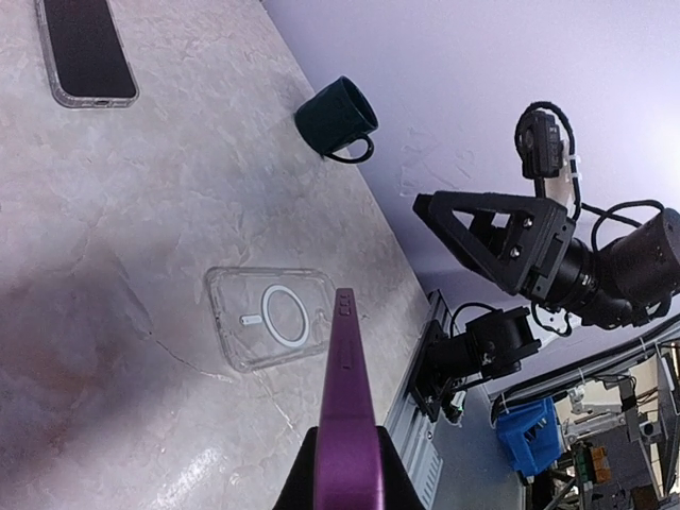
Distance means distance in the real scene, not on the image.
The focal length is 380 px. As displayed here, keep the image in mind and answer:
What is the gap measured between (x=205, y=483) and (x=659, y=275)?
31.8 centimetres

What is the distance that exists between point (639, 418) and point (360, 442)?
2.917 feet

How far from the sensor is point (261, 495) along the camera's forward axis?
0.676 feet

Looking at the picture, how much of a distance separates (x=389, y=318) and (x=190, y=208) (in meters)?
0.30

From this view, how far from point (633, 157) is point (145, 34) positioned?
751 mm

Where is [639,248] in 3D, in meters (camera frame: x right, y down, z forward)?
(0.210, -0.005, 0.206)

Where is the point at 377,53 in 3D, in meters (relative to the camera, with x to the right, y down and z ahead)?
(0.068, -0.377, 0.630)

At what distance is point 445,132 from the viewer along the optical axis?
63.0cm

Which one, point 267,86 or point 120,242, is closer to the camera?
point 120,242

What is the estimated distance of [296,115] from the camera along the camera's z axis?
0.50 meters

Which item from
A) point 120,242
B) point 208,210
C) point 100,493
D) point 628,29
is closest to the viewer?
point 100,493

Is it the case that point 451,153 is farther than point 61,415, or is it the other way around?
point 451,153

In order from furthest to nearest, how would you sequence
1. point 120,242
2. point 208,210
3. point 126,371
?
point 208,210, point 120,242, point 126,371

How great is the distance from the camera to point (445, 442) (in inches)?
18.01

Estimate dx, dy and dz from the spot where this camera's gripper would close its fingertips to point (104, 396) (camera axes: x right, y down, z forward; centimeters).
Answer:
(-12.2, 2.1, 6.2)

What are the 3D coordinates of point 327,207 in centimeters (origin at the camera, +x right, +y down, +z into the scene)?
(-1.7, -6.0, 46.6)

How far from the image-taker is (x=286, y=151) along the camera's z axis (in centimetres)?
43.6

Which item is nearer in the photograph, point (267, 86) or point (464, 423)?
point (267, 86)

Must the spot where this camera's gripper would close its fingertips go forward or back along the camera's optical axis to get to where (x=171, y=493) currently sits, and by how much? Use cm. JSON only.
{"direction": "forward", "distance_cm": 6.5}

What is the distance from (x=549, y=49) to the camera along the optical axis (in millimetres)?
519

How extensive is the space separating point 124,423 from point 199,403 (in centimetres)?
5.3

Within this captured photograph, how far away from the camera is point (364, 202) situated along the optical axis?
583mm

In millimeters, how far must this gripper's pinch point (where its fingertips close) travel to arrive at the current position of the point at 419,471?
347

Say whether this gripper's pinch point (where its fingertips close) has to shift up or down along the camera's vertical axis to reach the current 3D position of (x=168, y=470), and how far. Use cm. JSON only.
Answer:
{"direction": "down", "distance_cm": 6.6}

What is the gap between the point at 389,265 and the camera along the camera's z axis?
0.56 metres

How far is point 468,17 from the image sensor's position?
0.55m

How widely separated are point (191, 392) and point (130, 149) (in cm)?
17.4
